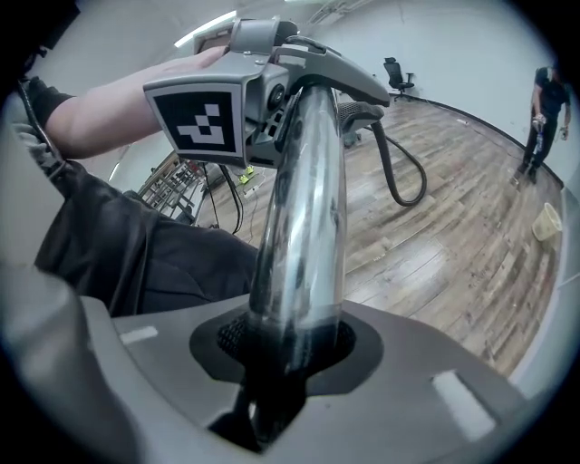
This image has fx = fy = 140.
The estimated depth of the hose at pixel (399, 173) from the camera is 40.9 inches.
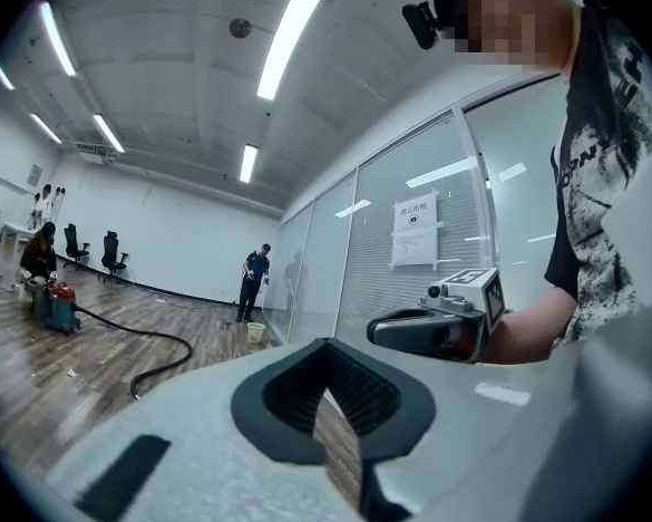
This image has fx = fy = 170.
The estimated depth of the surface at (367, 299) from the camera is 48.3 inches.
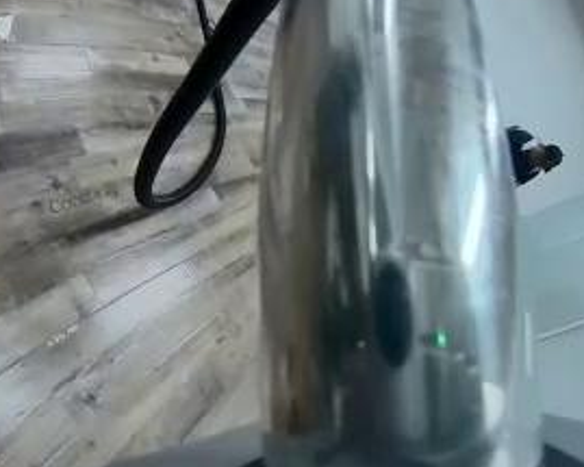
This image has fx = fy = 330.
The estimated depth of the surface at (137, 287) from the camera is 36.2 inches.
